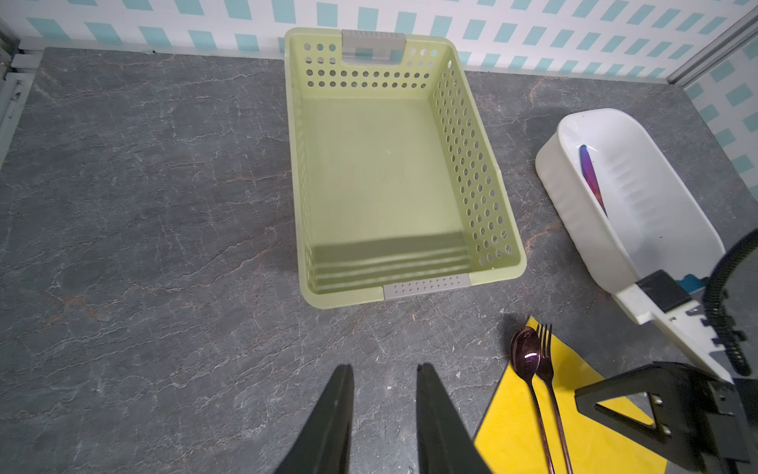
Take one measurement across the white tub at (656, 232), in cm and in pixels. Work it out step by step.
Physical size ≈ 16.5 cm
Opposite edges: (572, 239), (674, 171)
Size in pixels = sqrt((674 - 572)^2 + (239 - 171)^2) = 123 px
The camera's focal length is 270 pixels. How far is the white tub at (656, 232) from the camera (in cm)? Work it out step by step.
Depth = focal length * physical size / size in pixels = 270 * 16.5 / 123 = 36.2 cm
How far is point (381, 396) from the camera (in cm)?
26.6
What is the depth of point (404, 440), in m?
0.26
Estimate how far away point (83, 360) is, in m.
0.23
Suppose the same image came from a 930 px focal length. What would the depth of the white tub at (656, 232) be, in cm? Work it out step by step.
Depth = focal length * physical size / size in pixels = 930 * 16.5 / 123 = 124.8 cm
